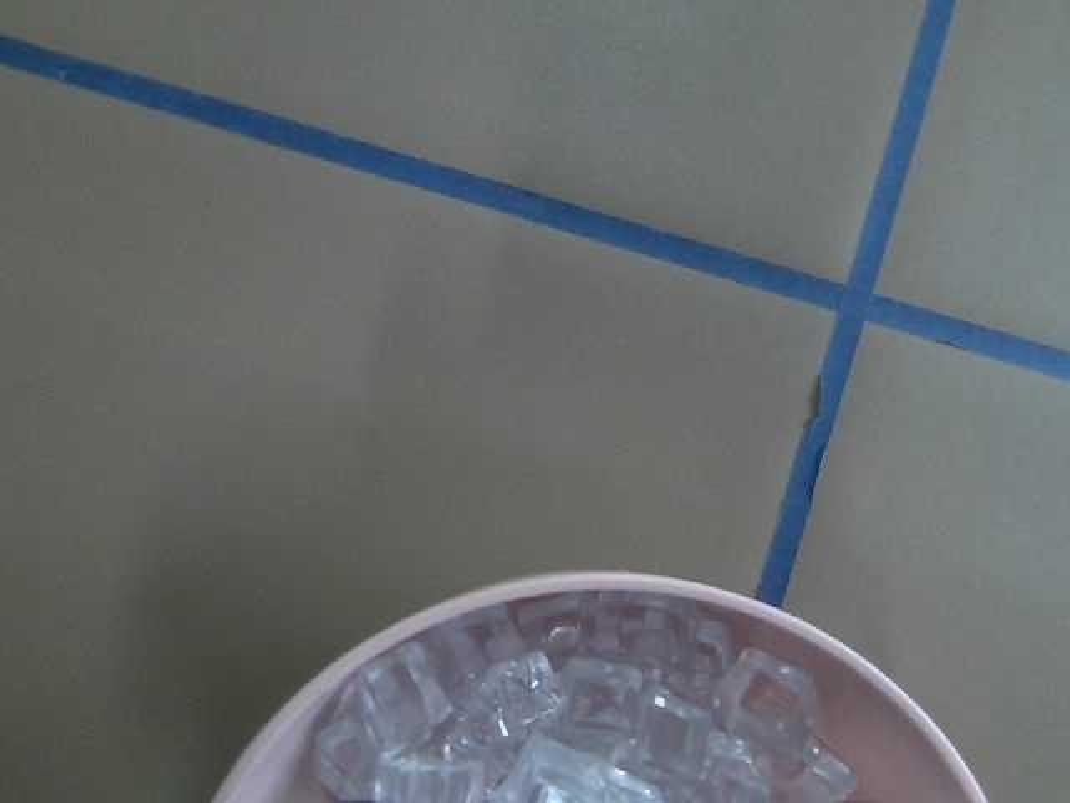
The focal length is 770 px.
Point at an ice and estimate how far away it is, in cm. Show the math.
Location: (407, 778)
Edge pixels: (377, 778), (484, 778)
Size in the image = 484 - 377 = 107 px
Physical size ~ 2.9 cm
Distance from the camera = focal length * physical size / size in the image = 770 * 2.9 / 107 = 20.9 cm
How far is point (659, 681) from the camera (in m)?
0.224
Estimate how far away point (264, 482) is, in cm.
27.0
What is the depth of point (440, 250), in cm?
27.2
